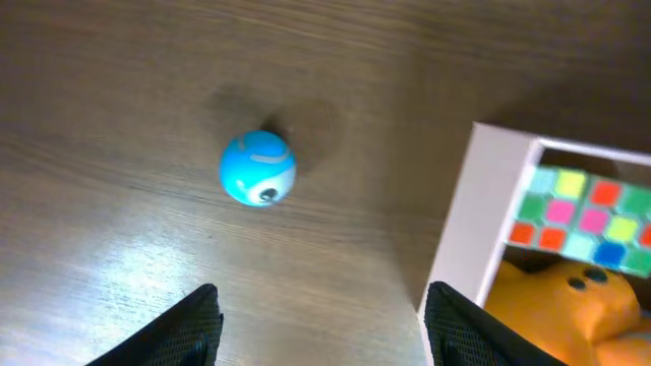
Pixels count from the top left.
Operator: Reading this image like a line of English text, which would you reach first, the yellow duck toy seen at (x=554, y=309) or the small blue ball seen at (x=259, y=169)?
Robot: the small blue ball
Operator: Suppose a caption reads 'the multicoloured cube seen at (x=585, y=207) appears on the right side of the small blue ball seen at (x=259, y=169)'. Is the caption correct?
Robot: yes
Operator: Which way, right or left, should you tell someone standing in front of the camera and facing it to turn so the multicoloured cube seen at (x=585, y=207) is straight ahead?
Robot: left
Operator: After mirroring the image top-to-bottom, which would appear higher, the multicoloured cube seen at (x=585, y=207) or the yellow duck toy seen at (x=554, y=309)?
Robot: the yellow duck toy
